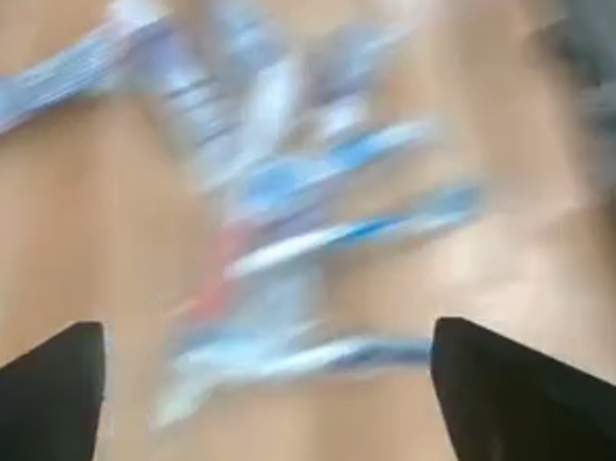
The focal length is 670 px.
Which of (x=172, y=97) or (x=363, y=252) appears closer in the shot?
(x=172, y=97)

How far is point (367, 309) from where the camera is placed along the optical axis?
1.033ft

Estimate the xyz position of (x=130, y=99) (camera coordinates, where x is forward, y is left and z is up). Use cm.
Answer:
(29.4, 8.1, 6.0)

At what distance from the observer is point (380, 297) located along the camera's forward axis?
0.32 meters

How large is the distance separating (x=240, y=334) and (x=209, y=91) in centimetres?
11.7

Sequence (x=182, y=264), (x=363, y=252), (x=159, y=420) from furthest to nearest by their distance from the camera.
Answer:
(x=363, y=252), (x=182, y=264), (x=159, y=420)

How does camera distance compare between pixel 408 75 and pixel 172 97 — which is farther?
pixel 408 75

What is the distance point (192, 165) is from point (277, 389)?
0.343ft

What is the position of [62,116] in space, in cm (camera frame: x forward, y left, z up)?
(27.3, 10.5, 4.9)

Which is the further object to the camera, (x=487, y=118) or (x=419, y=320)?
(x=487, y=118)

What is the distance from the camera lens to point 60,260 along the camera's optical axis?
24.8cm

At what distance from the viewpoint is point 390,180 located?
1.169 ft

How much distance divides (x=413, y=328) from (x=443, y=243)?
2.19 inches

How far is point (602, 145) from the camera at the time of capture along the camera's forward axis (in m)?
0.47

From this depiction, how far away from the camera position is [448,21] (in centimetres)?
44.3

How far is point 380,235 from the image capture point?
0.31 m

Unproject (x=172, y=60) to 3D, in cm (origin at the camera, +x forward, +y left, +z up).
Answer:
(29.6, 6.2, 7.7)

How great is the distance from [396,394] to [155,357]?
11.2cm

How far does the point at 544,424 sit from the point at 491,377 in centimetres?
1.2

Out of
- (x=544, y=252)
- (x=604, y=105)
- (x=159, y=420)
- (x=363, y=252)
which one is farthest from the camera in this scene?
(x=604, y=105)

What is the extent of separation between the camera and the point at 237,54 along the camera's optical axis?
329mm

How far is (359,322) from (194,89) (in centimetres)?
12.9

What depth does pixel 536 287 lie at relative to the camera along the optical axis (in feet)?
1.25
